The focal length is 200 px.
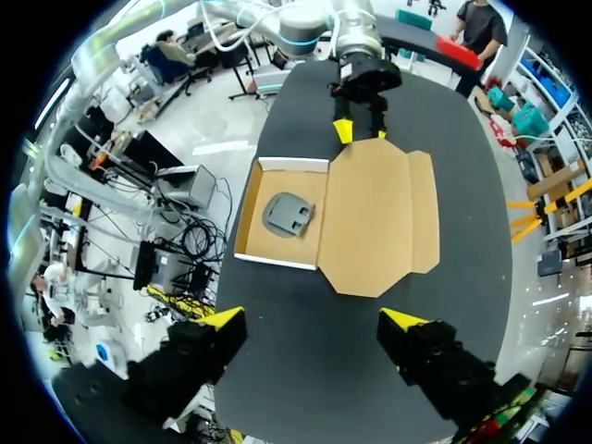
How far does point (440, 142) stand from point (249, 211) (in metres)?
0.50

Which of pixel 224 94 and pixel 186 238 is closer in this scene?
pixel 186 238

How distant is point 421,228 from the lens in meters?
0.24

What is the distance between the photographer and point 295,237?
13.87 inches

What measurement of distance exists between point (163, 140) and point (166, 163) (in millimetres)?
904

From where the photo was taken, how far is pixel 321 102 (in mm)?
436

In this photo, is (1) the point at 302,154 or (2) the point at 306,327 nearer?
(2) the point at 306,327

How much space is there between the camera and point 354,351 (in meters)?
0.30

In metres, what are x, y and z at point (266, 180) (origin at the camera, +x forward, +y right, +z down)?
(0.385, -0.089, -0.117)

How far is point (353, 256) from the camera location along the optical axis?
10.85 inches

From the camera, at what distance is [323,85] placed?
0.46 m

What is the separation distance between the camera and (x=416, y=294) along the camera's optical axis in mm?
311

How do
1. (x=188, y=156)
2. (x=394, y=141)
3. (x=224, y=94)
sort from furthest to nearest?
(x=224, y=94)
(x=188, y=156)
(x=394, y=141)

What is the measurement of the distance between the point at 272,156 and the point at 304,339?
1.250 feet

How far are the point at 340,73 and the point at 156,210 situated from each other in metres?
1.16

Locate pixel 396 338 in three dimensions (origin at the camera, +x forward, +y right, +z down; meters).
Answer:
(0.078, 0.042, 0.049)

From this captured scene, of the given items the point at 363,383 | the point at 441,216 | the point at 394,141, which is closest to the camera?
the point at 363,383

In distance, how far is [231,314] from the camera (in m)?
0.09

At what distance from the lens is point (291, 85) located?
0.47 meters

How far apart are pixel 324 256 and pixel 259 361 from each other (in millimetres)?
239

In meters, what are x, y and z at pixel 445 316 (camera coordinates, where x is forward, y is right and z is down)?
(0.293, 0.271, 0.159)

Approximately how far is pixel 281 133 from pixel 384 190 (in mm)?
290

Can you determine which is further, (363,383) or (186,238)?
(186,238)
